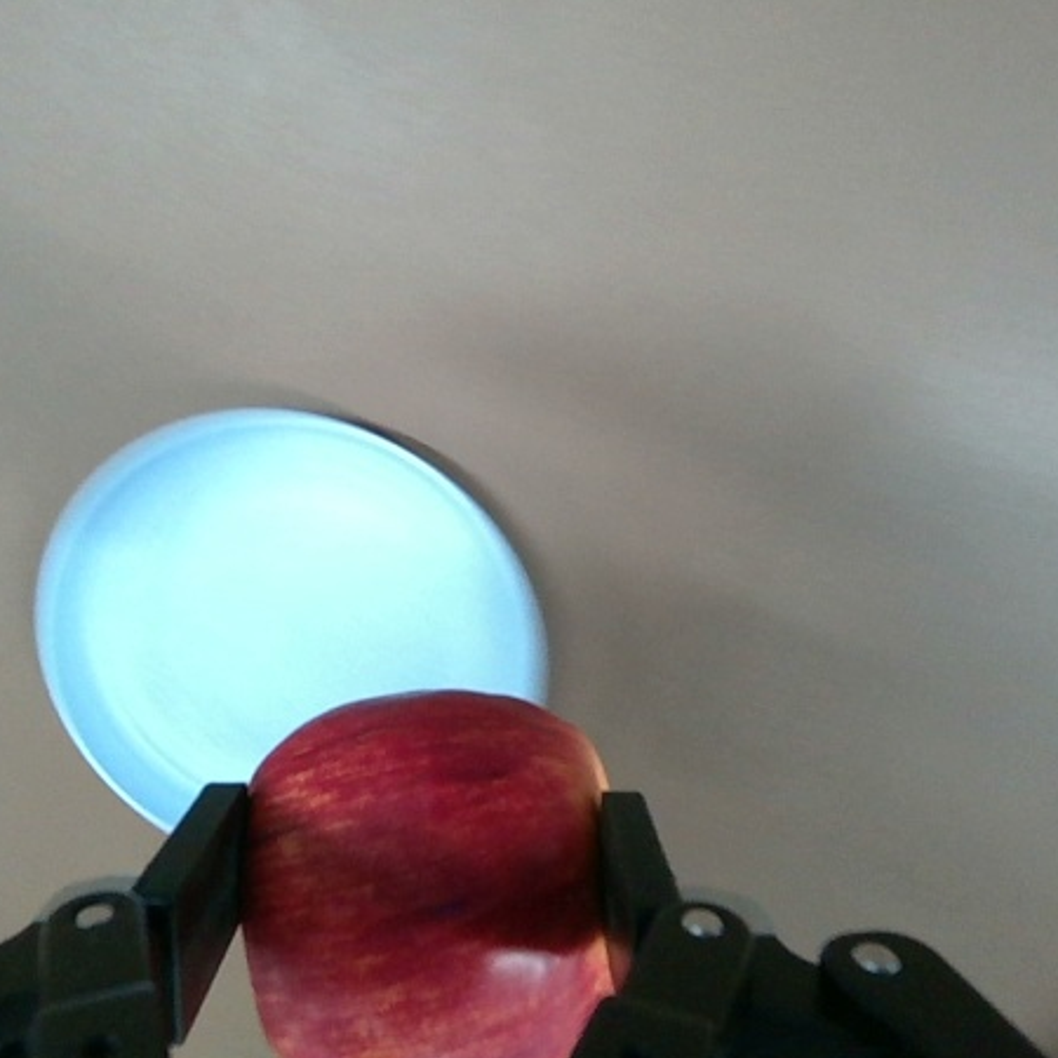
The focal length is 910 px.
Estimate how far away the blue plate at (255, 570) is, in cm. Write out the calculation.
True size ~ 19.1 cm
Edge pixels: (43, 670), (490, 518)
Apparent size = sqrt((490 - 43)**2 + (670 - 518)**2) = 472 px
Depth = focal length * true size / apparent size = 910 * 19.1 / 472 = 36.8 cm
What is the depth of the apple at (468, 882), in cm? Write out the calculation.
True size ~ 5.4 cm
Edge pixels: (245, 882), (598, 882)
Apparent size = 598 - 245 = 353 px
Depth = focal length * true size / apparent size = 910 * 5.4 / 353 = 13.9 cm
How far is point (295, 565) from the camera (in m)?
0.370
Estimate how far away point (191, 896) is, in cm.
12.5
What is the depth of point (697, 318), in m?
0.343
